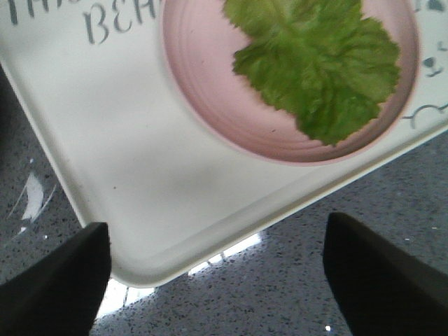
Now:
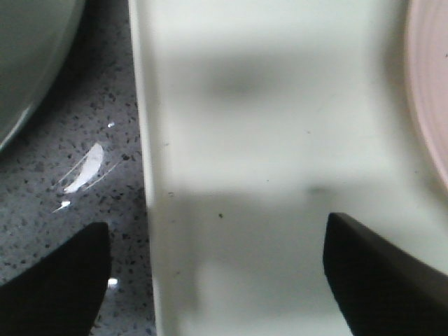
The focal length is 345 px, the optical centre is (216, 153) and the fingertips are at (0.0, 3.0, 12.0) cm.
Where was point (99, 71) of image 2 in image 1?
[12, 133]
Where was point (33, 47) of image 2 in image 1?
out of view
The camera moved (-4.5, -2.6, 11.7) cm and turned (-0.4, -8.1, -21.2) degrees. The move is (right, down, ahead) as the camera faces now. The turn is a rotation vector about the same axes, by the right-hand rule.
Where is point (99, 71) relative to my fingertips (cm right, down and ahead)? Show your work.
In image 1: (12, 133)
Lens distortion: small
With the camera's turn undone = (12, 133) rotated by (0.4, 8.1, 21.2) degrees = (92, 73)
Shift in x = 92 - 99 = -7 px, too small to triangulate
Estimated depth: about 15.1 cm
Right of the camera = (x - centre x) * depth / focal length = (99 - 216) * 15.1 / 345 = -5.1 cm
Down from the camera = (y - centre y) * depth / focal length = (71 - 153) * 15.1 / 345 = -3.6 cm
Offset = (right, down, depth) - fingertips = (-5.1, -3.6, 15.1) - (0.0, 3.0, 12.0) = (-5.1, -6.6, 3.1) cm
Between the fingers? no
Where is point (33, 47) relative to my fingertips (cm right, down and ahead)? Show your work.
In image 1: out of view, so can't triangulate
Estimated depth: about 13.5 cm
Right of the camera = (x - centre x) * depth / focal length = (33 - 216) * 13.5 / 345 = -7.2 cm
Down from the camera = (y - centre y) * depth / focal length = (47 - 153) * 13.5 / 345 = -4.1 cm
Offset = (right, down, depth) - fingertips = (-7.2, -4.1, 13.5) - (0.0, 3.0, 12.0) = (-7.2, -7.1, 1.5) cm
Between the fingers? no
